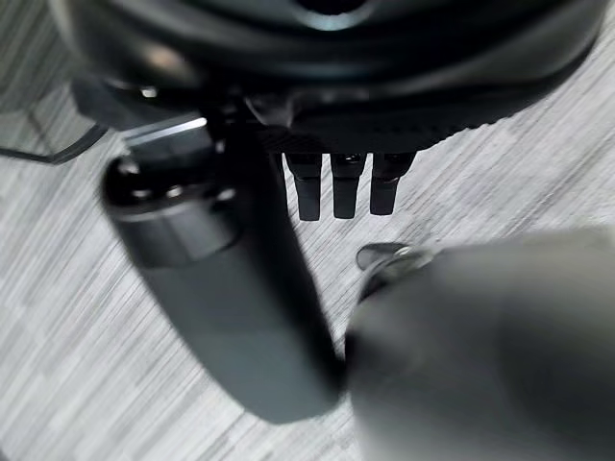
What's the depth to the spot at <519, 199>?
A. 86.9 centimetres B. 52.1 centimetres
B
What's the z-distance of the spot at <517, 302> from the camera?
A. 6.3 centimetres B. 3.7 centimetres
A
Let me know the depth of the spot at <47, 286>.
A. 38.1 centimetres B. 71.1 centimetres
B
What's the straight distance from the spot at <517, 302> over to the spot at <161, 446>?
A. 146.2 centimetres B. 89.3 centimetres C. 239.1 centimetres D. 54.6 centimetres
B
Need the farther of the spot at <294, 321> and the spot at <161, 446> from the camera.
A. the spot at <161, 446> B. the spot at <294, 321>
A
